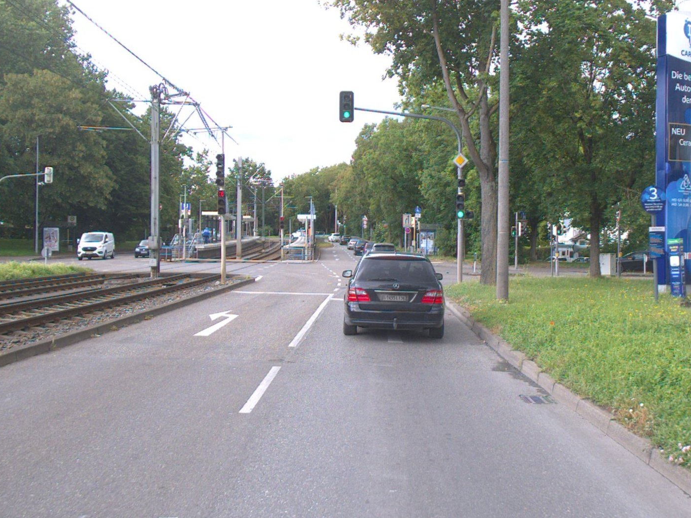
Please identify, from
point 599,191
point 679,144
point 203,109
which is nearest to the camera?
point 679,144

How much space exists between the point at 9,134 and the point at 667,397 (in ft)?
247

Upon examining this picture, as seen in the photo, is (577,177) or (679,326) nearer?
(679,326)

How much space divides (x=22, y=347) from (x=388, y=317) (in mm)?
5360

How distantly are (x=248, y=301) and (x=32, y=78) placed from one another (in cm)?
6380

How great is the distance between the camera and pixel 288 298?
22.4 metres

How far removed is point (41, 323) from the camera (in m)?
14.0

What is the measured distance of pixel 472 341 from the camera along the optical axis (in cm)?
1396

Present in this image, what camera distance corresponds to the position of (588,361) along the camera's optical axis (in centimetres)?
910

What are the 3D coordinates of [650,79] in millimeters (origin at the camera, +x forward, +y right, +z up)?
(25834, 10056, 5628)

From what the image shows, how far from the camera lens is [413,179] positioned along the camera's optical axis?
3049 inches

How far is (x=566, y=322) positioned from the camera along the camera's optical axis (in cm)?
1195

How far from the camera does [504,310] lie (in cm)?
1584

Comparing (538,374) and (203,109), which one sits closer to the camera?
(538,374)

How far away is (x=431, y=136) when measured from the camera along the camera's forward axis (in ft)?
202

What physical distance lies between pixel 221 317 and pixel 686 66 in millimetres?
14211

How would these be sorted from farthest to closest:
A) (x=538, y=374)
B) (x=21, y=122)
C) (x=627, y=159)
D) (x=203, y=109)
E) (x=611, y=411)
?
1. (x=21, y=122)
2. (x=203, y=109)
3. (x=627, y=159)
4. (x=538, y=374)
5. (x=611, y=411)

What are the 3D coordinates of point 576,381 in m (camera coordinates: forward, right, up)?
(8.55, 2.51, -1.27)

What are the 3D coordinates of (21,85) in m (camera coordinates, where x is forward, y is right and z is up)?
(74.42, -29.65, 15.14)

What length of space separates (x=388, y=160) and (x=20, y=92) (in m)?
34.4

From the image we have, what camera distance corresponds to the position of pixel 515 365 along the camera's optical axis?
11.3 metres

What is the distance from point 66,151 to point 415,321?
221ft

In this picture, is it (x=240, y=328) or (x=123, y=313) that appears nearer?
(x=240, y=328)
